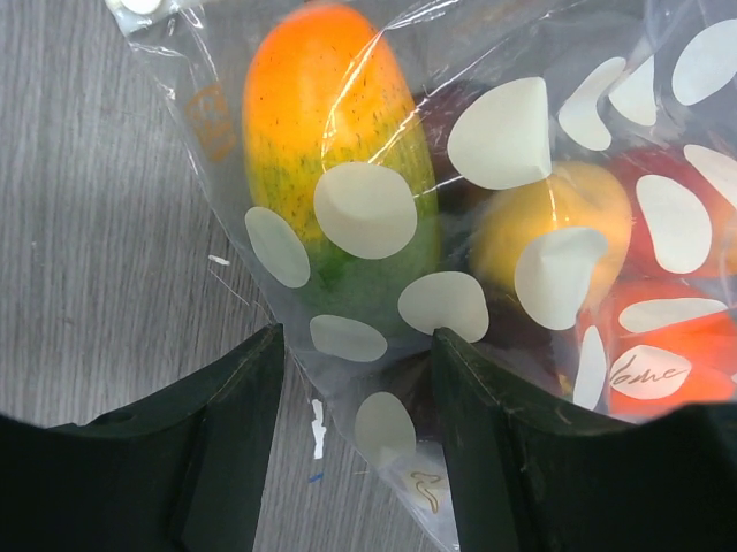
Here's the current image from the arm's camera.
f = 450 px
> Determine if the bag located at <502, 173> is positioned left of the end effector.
No
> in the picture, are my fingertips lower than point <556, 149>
Yes
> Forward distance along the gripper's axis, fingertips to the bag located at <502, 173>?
1.8 centimeters
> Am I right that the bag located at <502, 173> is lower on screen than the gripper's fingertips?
No
